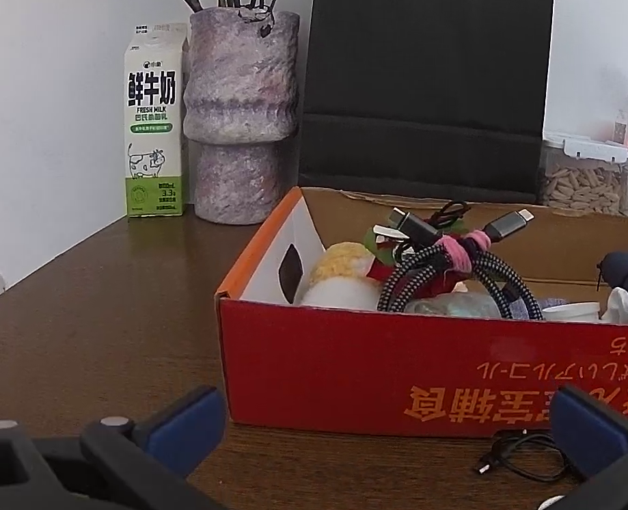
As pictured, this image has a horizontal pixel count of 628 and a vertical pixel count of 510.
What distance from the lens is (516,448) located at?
22.5 cm

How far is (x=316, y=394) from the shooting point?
0.763 feet

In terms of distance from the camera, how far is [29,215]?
0.75m

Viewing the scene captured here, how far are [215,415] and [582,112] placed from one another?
24.23 inches

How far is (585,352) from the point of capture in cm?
20.6

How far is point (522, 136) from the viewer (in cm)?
48.7

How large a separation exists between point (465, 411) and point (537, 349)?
4.6 centimetres

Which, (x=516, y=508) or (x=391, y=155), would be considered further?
(x=391, y=155)

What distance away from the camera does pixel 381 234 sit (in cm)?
28.5

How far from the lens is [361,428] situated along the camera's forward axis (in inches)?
9.36

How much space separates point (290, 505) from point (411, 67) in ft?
1.43

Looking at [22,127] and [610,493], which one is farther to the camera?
[22,127]

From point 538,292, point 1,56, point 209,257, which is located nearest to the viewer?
point 538,292

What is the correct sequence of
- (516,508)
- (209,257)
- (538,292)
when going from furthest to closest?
(209,257) > (538,292) > (516,508)

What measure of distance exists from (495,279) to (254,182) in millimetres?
364

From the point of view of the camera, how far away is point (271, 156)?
568 mm

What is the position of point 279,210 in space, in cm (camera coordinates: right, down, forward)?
(-2.5, -3.2, 36.4)

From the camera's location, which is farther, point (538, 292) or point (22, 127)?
point (22, 127)

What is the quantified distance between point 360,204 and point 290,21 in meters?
0.24

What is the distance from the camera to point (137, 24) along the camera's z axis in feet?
2.06

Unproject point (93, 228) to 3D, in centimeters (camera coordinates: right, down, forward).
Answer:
(-34.3, -4.1, 73.8)

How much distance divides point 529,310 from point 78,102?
26.85 inches

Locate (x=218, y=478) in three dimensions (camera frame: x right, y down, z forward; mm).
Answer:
(-45, 99, 211)
